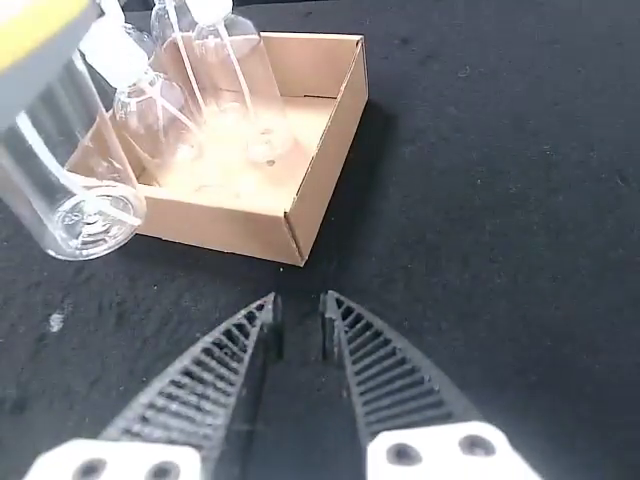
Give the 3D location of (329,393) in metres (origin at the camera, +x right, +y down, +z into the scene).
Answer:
(0.008, 0.077, 0.222)

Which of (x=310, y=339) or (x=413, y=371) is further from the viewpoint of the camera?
(x=310, y=339)

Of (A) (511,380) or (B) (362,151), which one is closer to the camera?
(A) (511,380)

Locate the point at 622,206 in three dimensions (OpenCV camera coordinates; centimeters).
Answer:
(16.7, -1.6, 24.6)

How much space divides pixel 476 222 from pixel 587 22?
0.193 meters

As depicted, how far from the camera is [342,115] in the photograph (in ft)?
0.921

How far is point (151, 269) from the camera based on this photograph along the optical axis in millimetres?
280

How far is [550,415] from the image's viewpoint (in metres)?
0.200

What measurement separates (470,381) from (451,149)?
0.144m

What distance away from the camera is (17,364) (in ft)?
0.861

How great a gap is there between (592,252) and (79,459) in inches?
9.65

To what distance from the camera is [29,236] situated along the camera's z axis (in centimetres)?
31.4

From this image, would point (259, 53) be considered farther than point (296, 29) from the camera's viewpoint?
No

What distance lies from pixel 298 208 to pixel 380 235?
55 millimetres

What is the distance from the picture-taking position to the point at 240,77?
0.282 metres

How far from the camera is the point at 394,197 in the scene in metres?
0.276

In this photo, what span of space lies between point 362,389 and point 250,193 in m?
0.219

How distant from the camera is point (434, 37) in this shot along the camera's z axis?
347 millimetres

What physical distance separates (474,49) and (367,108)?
0.304 ft

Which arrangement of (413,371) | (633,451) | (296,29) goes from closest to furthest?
(413,371) < (633,451) < (296,29)

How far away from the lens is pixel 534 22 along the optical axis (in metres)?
0.336

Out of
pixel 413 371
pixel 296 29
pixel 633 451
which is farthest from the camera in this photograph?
pixel 296 29

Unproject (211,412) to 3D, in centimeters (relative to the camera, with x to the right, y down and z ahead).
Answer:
(-2.0, 3.5, 8.9)
